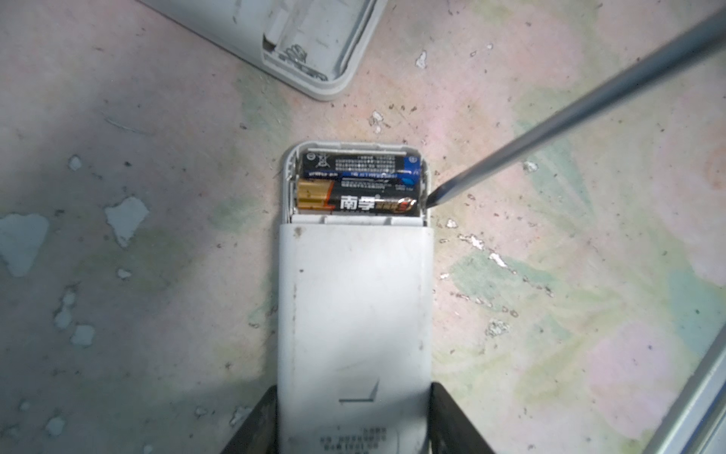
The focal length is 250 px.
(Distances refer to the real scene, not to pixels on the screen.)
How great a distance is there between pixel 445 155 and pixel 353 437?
10.4 centimetres

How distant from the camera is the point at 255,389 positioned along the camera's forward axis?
9.7 cm

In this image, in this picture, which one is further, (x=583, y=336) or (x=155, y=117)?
(x=583, y=336)

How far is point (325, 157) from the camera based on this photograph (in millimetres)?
91

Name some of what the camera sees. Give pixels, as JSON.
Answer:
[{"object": "white remote", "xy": [356, 306]}]

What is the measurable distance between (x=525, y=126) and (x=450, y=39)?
0.047 meters

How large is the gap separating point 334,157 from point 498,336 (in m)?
0.097

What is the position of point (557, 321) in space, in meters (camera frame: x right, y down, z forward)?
(0.090, 0.030, 0.112)

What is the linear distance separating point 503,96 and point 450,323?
0.308 feet

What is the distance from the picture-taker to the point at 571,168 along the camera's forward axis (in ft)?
0.372

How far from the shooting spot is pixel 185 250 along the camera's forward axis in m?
0.095

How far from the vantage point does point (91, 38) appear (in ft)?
0.296

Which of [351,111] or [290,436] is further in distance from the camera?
[351,111]

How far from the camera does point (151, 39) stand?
3.63 inches

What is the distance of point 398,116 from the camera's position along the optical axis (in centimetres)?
10.5

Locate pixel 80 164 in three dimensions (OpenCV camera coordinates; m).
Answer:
(-0.098, -0.029, 0.092)

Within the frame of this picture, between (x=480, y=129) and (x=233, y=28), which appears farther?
(x=480, y=129)

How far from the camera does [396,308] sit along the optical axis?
0.085 metres
